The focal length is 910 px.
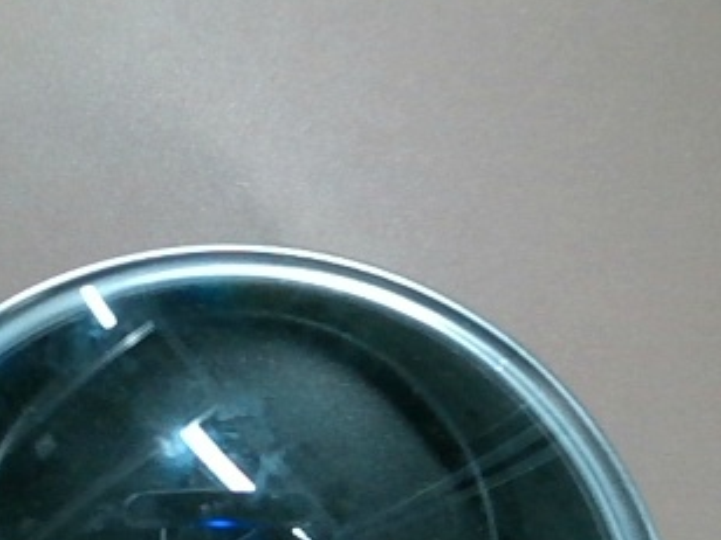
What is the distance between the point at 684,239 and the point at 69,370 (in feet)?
0.611

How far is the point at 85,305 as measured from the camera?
165 millimetres

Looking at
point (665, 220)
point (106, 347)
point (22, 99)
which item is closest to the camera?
point (106, 347)

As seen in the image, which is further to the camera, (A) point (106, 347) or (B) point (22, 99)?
(B) point (22, 99)

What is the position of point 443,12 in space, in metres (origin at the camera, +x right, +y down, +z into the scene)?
(0.023, -0.073, 0.270)

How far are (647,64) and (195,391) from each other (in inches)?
6.93

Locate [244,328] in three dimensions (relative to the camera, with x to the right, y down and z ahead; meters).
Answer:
(-0.022, 0.011, 0.172)

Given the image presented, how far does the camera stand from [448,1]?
27.0 centimetres

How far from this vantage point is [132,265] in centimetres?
16.7

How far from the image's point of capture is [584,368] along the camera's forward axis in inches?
10.57

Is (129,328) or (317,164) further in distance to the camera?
(317,164)

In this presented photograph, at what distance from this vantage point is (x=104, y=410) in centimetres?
16.7

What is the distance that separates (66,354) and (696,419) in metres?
0.189

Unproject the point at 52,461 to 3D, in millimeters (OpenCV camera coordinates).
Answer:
(-58, 36, 164)

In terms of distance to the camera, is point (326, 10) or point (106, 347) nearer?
point (106, 347)

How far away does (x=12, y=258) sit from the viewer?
0.249 metres

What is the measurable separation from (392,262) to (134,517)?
125mm

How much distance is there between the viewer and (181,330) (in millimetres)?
170

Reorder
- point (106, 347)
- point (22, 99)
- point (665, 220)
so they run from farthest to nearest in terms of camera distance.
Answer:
point (665, 220)
point (22, 99)
point (106, 347)

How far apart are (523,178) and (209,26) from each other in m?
0.100

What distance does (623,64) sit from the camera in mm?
276

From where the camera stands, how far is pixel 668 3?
0.279 m

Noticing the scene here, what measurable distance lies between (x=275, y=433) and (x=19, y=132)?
0.133 meters
